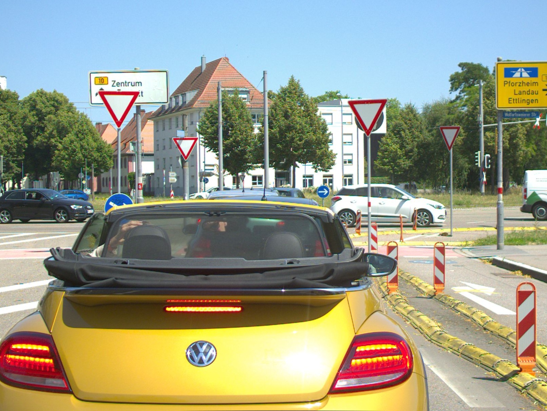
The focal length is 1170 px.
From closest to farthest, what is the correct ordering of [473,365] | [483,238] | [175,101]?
[473,365] < [175,101] < [483,238]

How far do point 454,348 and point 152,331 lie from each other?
7.09 metres

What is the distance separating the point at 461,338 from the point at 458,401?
3539 millimetres

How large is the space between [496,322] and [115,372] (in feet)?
29.7

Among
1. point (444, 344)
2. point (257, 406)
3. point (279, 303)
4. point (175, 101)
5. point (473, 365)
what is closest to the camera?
point (257, 406)

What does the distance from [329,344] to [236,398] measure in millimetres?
438

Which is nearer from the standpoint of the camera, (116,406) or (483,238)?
(116,406)

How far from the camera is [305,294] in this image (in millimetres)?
4598

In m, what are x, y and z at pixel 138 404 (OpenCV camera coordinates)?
(-0.48, 0.70, 4.15)

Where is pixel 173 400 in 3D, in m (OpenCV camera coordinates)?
(-0.35, 0.68, 4.13)

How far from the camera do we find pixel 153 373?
423cm

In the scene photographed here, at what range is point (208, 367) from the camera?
4178 millimetres

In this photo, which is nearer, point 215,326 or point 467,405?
point 215,326

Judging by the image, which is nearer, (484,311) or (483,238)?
(484,311)

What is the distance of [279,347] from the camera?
4.31 meters

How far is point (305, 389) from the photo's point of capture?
4.25 meters

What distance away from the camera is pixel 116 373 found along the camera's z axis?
423 centimetres

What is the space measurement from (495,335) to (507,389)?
3232 mm

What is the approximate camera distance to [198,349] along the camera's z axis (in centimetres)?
429

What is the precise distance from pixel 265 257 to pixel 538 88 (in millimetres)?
22848

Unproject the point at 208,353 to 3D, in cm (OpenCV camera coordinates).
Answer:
(-24, 53, 426)

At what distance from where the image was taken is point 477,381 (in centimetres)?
937

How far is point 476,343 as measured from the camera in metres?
11.7
